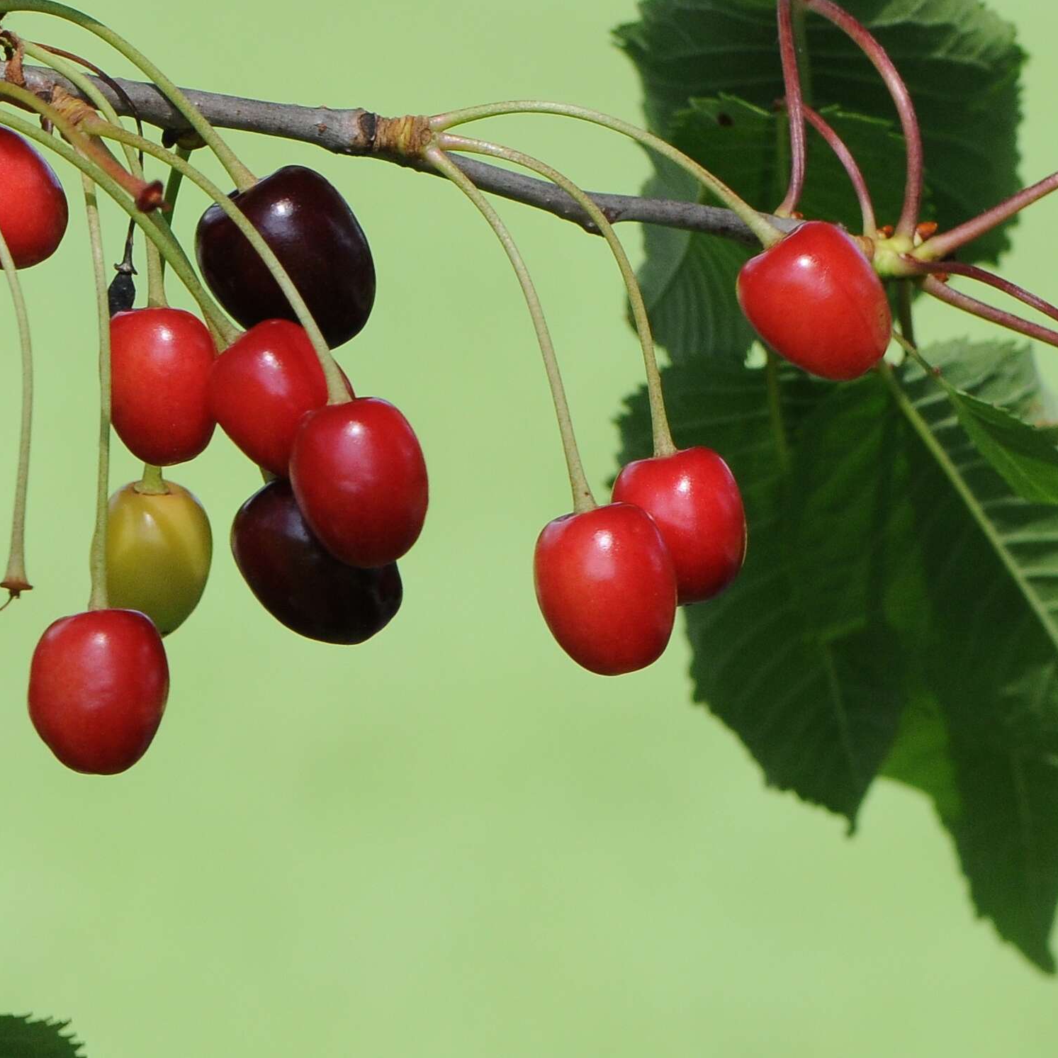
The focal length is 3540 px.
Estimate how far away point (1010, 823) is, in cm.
52.1
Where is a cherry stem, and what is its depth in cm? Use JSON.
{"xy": [20, 337], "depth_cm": 40.6}
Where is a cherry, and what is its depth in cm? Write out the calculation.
Location: (297, 249)
Edge pixels: (204, 214), (370, 290)
Size in the image = sqrt((370 - 204)**2 + (290 - 214)**2) = 183 px
Physical size ~ 2.0 cm
Depth = focal length * physical size / size in the image = 3540 * 2.0 / 183 = 38.7 cm
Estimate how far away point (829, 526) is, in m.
0.496
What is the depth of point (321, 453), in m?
0.355
